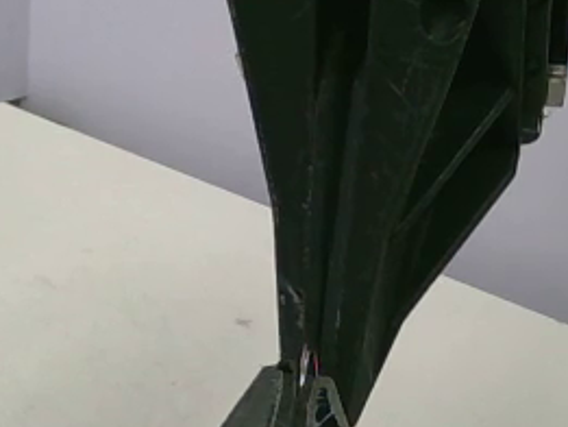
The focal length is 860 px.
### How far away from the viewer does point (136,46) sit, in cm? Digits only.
86.0

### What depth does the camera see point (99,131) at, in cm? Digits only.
91.2

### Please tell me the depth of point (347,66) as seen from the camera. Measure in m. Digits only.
0.161

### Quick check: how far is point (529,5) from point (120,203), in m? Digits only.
0.601

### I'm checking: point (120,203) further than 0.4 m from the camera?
Yes.

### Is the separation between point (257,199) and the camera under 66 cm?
No.

